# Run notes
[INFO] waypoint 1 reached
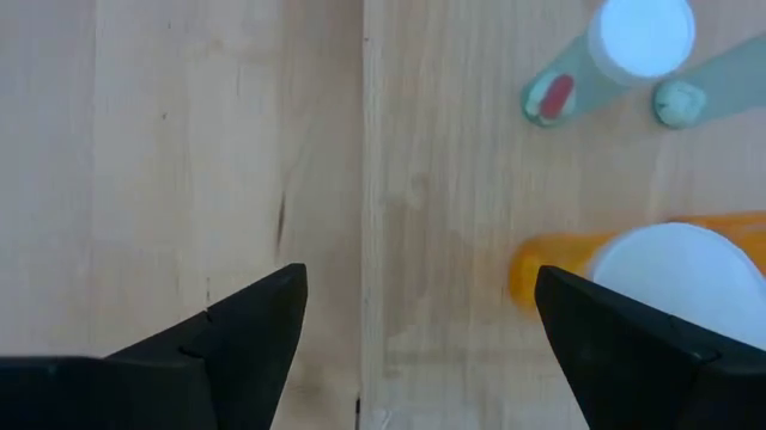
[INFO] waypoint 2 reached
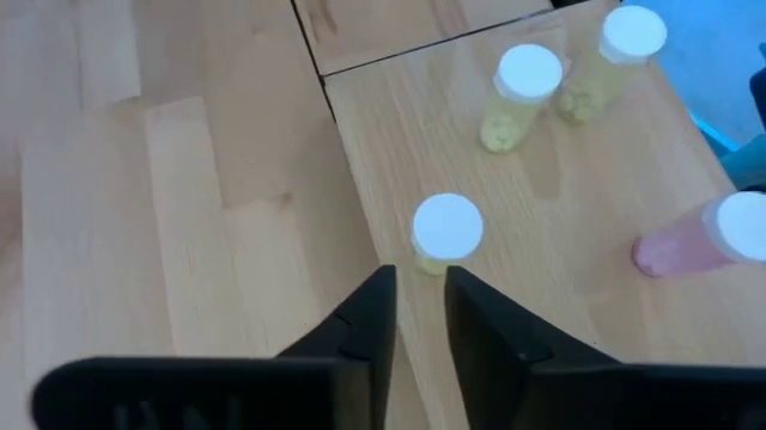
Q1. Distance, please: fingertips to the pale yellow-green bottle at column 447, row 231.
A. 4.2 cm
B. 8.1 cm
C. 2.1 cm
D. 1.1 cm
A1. A. 4.2 cm

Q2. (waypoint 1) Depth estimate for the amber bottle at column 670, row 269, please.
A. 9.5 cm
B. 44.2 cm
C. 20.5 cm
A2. A. 9.5 cm

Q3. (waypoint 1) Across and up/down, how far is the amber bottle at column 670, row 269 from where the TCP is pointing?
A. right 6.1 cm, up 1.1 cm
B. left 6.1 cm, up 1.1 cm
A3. A. right 6.1 cm, up 1.1 cm

